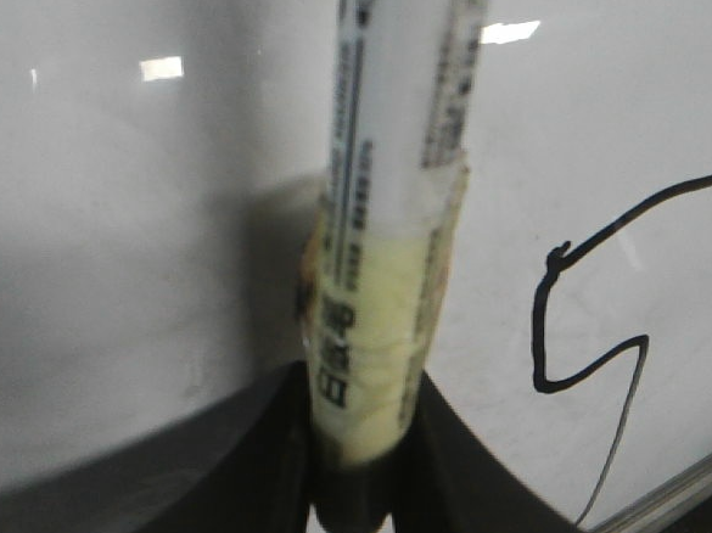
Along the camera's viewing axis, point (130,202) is 9.2 centimeters out.
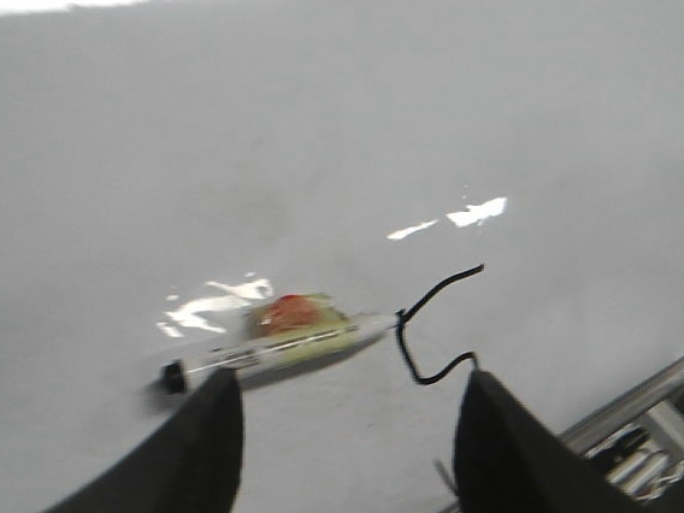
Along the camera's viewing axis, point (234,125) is 29.6 centimeters out.
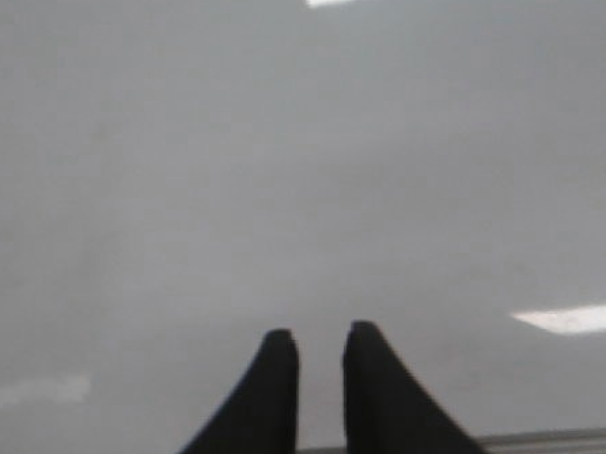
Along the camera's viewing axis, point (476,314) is 23.7 centimeters out.
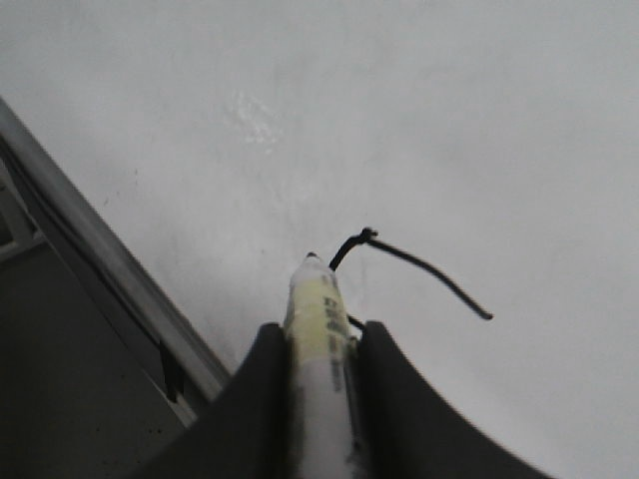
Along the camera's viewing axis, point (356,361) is 9.4 centimeters out.
